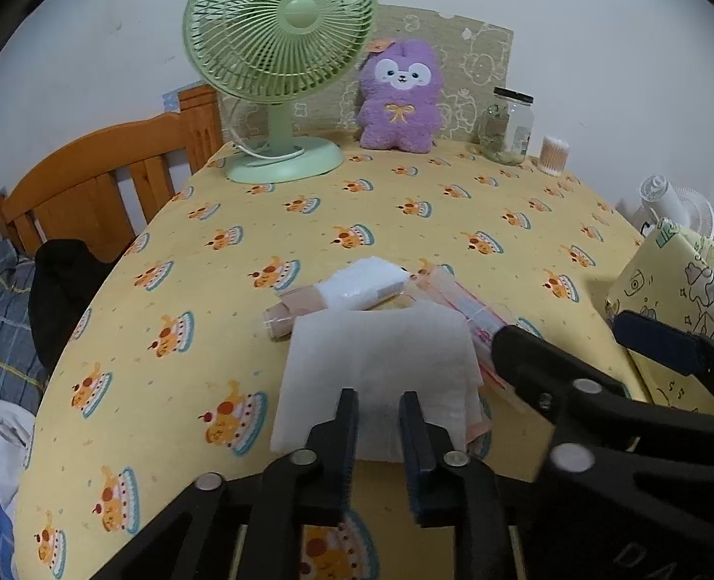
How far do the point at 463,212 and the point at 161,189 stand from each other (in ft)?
2.025

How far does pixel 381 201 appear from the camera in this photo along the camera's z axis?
32.0cm

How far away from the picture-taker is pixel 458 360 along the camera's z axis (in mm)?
121

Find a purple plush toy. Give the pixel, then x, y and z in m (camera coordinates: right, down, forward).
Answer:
(399, 98), at (0.062, -0.306, 0.419)

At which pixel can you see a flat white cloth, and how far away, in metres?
(377, 349), 0.129 metres

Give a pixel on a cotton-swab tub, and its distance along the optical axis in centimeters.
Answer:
(551,154), 45.6 centimeters

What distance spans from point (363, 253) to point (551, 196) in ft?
1.082

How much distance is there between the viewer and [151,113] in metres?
0.460

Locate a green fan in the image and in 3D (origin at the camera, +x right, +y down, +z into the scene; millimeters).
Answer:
[281, 68], at (-79, -227, 250)

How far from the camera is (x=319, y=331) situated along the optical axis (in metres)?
0.146

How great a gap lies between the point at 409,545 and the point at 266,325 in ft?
0.484

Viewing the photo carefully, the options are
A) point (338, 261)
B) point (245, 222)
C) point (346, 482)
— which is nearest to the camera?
point (346, 482)

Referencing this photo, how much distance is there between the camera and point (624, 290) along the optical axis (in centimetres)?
17.0

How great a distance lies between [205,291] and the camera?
0.698 ft

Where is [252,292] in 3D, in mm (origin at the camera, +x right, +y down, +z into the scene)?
(-74, 1, 212)

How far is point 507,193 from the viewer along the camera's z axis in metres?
0.366

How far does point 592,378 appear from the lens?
59mm

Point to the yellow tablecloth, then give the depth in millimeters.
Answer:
[422, 210], 309 millimeters

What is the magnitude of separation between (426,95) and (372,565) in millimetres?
553

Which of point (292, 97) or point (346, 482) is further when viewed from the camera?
point (292, 97)

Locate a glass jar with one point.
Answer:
(507, 125)

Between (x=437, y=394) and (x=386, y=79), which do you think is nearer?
(x=437, y=394)

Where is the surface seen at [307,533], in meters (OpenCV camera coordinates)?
(-0.023, 0.102, 0.100)
